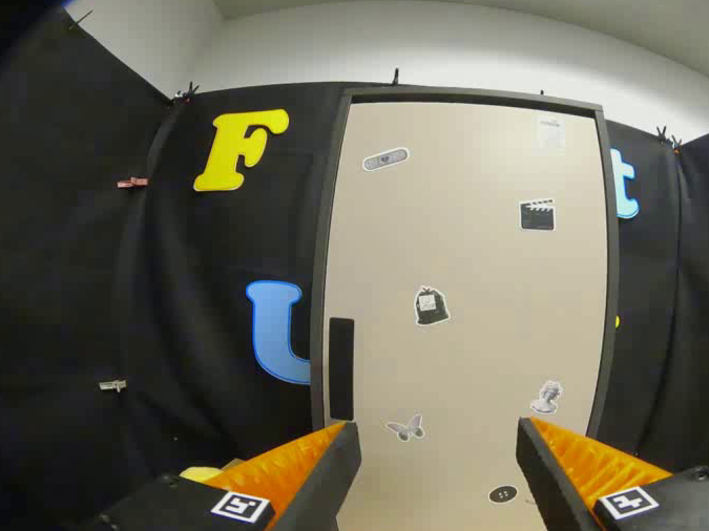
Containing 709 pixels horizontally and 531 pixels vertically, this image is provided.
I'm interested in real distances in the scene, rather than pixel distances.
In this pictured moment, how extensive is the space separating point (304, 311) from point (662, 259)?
3.592 feet

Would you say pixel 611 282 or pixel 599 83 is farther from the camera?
pixel 599 83

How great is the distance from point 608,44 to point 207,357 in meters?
2.134

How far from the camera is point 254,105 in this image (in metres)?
1.012

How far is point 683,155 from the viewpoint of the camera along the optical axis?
674 millimetres

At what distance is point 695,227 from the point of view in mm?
631

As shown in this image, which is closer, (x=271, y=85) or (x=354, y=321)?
(x=354, y=321)

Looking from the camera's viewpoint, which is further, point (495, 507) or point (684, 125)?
point (684, 125)

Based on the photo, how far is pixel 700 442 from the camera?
1.416 feet

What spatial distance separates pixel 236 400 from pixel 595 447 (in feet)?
3.288

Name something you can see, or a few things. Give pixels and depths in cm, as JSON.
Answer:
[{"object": "dark vertical handle", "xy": [341, 368], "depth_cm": 40.9}, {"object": "shoe cabinet", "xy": [464, 328], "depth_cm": 37.7}]

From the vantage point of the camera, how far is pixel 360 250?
419 millimetres

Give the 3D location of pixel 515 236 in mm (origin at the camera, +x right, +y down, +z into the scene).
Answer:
(186, -41, 370)

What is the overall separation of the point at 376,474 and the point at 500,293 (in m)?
0.330

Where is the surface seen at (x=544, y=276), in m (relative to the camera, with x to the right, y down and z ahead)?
(0.219, 0.014, 0.355)

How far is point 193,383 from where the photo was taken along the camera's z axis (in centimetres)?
92.7

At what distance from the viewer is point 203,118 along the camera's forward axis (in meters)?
1.038

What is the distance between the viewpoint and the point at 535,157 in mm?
371
